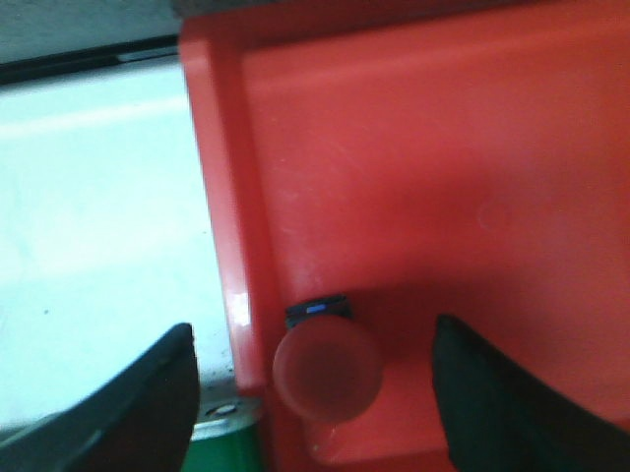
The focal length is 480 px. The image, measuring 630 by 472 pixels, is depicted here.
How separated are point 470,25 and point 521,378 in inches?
8.35

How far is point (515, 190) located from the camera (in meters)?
0.246

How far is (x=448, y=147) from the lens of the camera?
0.247 m

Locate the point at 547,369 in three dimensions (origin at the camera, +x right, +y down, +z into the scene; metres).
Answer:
(0.115, 0.071, 0.239)

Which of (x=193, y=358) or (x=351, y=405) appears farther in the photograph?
(x=351, y=405)

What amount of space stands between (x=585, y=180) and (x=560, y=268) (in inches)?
1.82

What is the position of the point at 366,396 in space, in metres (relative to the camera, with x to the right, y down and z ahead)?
(0.019, 0.060, 0.168)

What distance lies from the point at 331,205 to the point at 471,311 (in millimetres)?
87

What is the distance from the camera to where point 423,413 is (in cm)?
23.7

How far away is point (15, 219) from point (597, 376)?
300mm

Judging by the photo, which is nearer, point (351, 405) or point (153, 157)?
point (351, 405)

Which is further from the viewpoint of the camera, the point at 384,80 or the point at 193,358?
the point at 384,80

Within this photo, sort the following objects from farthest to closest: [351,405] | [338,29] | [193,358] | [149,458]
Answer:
1. [338,29]
2. [351,405]
3. [193,358]
4. [149,458]

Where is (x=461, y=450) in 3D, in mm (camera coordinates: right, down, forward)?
(30, 46, 98)

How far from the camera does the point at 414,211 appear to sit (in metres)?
0.246

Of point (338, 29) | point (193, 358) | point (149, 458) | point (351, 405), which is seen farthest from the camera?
point (338, 29)

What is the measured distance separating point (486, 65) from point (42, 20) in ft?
0.662

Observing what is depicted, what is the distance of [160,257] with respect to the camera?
0.246 m

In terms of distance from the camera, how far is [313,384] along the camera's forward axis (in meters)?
0.167

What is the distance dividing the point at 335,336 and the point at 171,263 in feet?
0.366

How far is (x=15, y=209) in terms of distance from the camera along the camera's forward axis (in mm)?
250

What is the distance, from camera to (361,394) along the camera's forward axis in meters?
0.168

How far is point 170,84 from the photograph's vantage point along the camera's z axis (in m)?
0.253
